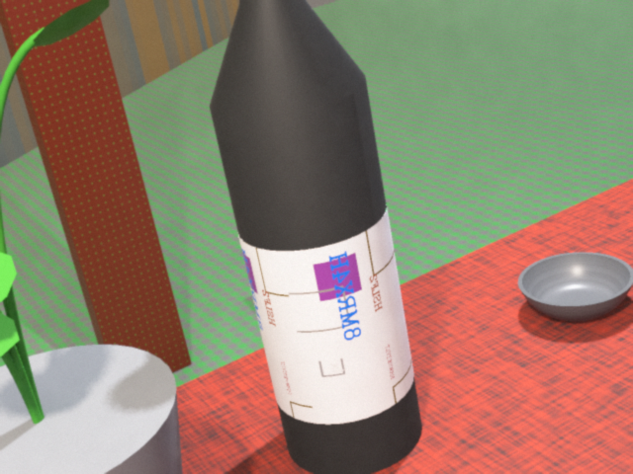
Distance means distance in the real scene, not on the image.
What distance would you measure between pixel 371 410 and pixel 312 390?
38mm

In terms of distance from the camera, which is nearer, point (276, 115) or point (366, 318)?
point (276, 115)

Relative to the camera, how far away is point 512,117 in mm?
3466

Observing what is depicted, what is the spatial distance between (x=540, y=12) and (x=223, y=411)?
4180mm

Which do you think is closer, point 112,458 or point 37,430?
point 112,458

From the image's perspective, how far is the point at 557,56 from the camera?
3.983m

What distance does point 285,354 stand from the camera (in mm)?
612

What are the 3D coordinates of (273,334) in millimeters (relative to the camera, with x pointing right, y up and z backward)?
(-25, -57, -612)

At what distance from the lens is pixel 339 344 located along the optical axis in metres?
0.598

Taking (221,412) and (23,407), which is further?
(221,412)

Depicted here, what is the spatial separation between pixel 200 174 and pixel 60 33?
10.080 ft

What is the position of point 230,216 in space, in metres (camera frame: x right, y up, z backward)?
(-0.253, 0.060, -3.113)

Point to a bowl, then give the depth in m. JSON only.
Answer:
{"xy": [577, 284], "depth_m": 0.789}

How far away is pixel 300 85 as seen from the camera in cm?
54.3

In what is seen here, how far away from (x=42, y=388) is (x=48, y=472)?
0.079 metres

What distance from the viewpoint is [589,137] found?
3.180m

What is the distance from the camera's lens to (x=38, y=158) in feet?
13.034

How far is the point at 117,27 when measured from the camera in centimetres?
449.5
